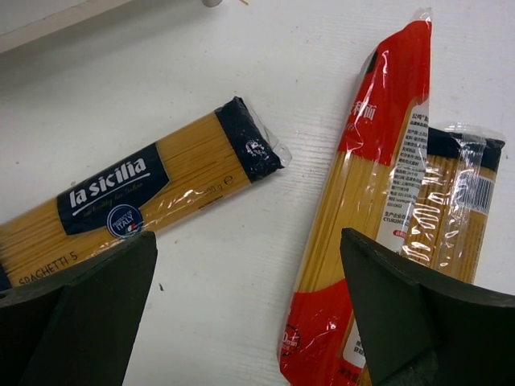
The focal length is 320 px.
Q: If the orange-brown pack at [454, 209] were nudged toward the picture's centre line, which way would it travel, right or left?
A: Left.
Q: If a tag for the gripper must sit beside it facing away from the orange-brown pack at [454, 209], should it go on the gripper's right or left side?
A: Left.
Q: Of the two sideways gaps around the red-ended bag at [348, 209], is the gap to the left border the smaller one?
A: No.
